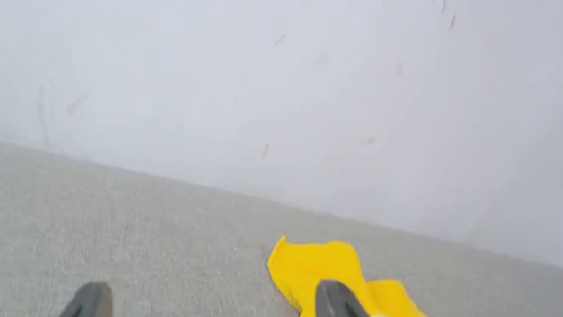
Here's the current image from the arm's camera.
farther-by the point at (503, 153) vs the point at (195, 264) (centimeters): 36.8
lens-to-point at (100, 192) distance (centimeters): 38.8
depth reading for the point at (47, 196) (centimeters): 35.7
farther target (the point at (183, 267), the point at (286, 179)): point at (286, 179)
